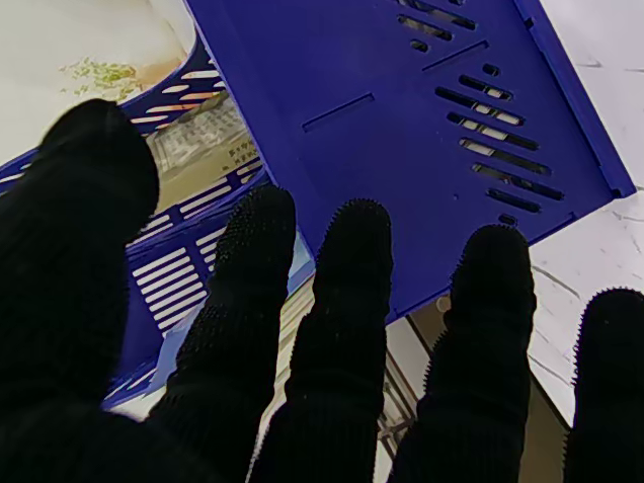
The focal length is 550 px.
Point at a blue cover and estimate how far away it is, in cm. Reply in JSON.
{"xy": [388, 54], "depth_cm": 21.4}
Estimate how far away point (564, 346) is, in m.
0.329
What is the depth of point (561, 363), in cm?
34.1
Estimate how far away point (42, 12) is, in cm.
83.0
